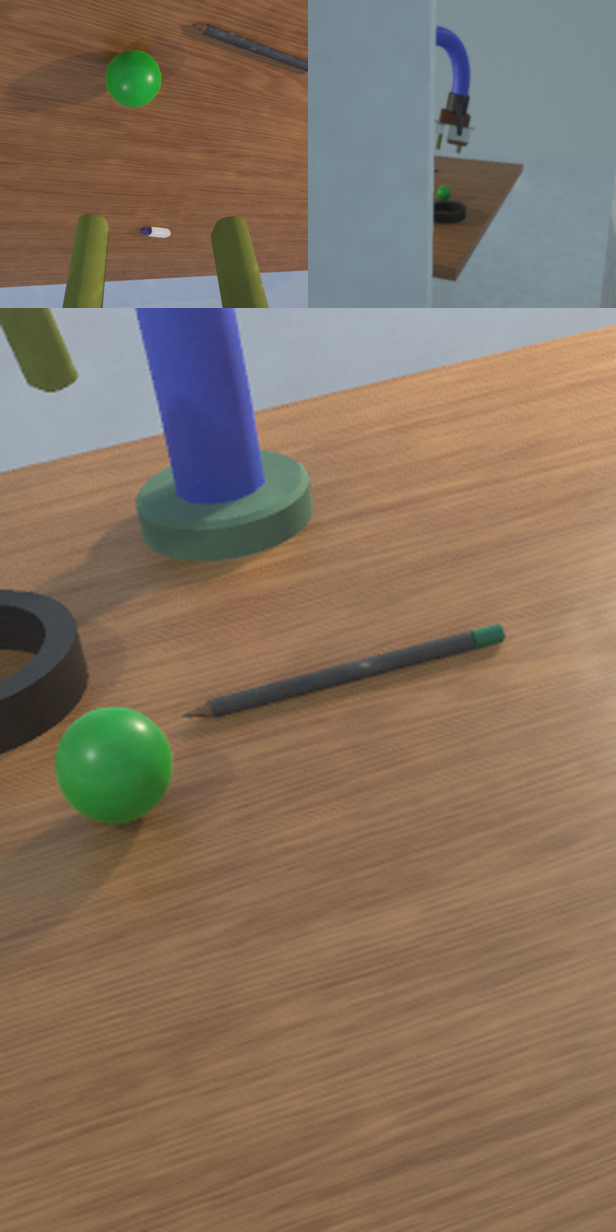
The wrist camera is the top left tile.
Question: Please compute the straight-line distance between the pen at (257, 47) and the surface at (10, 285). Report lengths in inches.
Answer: Close to 23.9 in.

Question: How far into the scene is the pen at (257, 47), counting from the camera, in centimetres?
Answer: The depth is 23.7 cm.

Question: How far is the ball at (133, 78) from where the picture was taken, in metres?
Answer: That's 0.198 m.

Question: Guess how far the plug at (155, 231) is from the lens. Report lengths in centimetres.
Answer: 46.9 cm from the camera.

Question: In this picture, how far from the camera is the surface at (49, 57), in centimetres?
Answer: Its depth is about 21.3 cm.

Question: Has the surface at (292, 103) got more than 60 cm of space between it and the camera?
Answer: Nope

